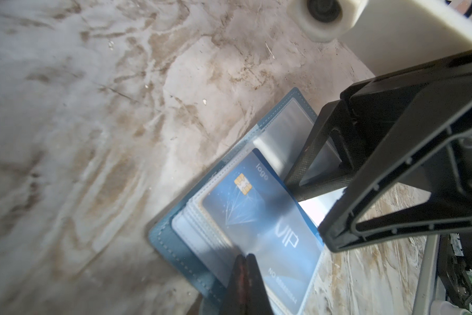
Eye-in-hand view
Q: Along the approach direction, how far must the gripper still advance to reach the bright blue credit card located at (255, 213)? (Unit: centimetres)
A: 2.0 cm
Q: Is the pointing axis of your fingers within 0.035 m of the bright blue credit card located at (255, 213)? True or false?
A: true
